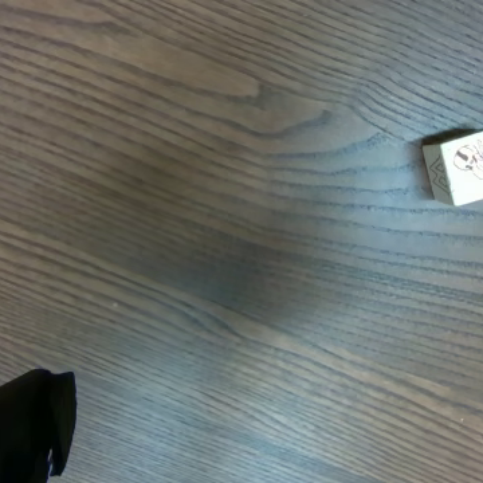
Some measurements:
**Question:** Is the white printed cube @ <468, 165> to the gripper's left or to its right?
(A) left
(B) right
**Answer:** B

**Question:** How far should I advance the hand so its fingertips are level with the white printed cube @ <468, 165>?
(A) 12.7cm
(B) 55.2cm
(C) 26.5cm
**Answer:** A

